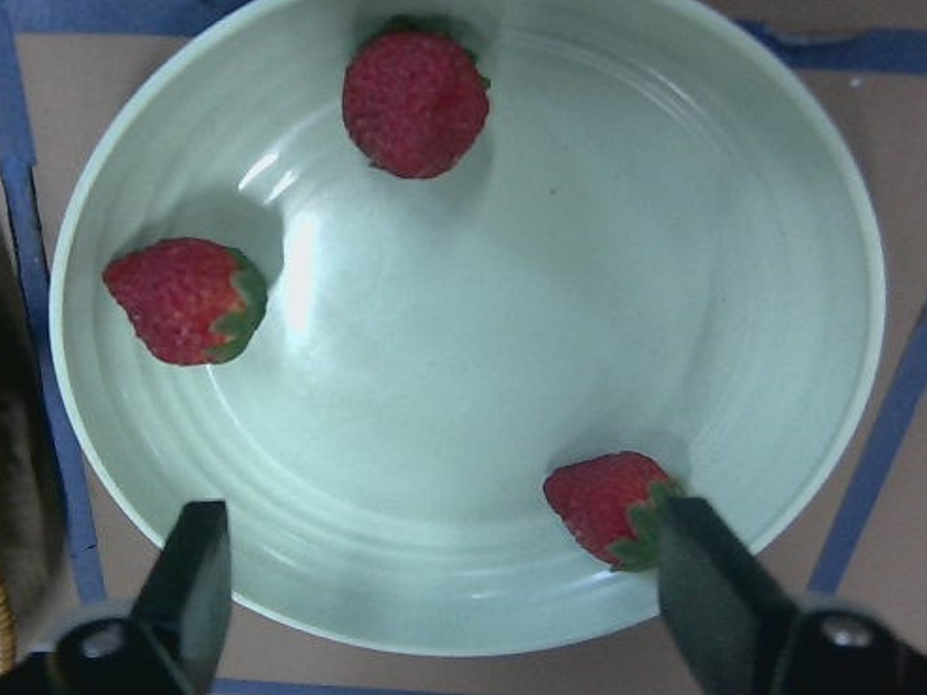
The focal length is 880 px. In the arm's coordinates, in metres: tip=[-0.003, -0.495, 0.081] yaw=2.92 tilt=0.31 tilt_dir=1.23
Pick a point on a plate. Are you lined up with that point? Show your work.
Plate: at (644, 269)
Spot straight below the gripper: (442, 317)
Gap right in the picture ≈ 0.049 m
Gap up in the picture ≈ 0.014 m
Picture right, in the arm's axes = (cos(yaw), sin(yaw)) = (cos(2.92), sin(2.92)) = (-0.976, 0.220)
Picture up, in the arm's axes = (-sin(yaw), cos(yaw)) = (-0.220, -0.976)
Move = gap right · picture right + gap up · picture up = 0.049 · (-0.976, 0.220) + 0.014 · (-0.220, -0.976) = (-0.051, -0.003) m
Target = tip + move = (-0.003, -0.495) + (-0.051, -0.003) = (-0.054, -0.498) m
Length of the move = √((-0.051)² + (-0.003)²) = 0.051 m
Lined up (within 0.02 m)? 0.051 ≥ 0.02, so no
